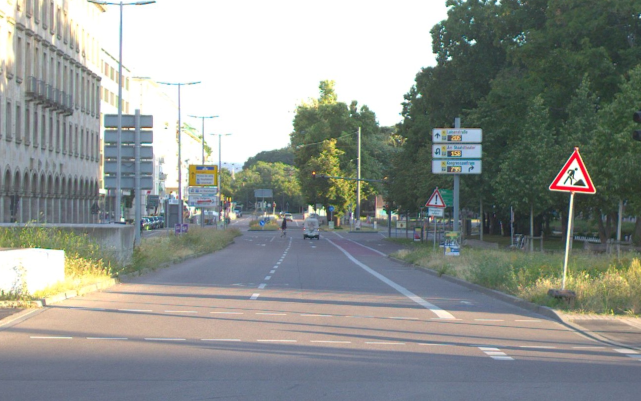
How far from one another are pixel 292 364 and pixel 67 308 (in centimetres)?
827

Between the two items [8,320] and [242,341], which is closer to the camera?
[242,341]

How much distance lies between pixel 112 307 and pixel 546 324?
282 inches

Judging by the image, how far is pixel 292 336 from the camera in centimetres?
2333

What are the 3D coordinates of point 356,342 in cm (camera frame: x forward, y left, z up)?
(2280, -48, -188)

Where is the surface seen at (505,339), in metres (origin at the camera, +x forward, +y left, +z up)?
(24.49, -2.65, -1.98)

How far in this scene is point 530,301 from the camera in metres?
34.2

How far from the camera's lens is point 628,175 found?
135 ft

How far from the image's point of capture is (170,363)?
19.1 metres

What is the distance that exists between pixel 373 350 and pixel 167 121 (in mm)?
43262

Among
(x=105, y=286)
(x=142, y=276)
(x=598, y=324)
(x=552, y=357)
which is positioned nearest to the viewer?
(x=552, y=357)

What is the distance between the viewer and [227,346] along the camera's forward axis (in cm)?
2165

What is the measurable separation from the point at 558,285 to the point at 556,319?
20.2ft

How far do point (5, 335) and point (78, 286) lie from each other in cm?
782

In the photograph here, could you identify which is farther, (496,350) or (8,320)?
(8,320)

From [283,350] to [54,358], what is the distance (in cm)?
318

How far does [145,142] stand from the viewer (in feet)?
210

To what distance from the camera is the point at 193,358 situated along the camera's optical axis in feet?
64.5

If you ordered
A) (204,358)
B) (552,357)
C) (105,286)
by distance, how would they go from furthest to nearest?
(105,286) > (552,357) > (204,358)

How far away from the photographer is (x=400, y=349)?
2232cm

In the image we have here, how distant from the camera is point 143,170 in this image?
2520 inches

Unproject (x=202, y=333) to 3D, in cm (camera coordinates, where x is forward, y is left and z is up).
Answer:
(2320, 159, -179)
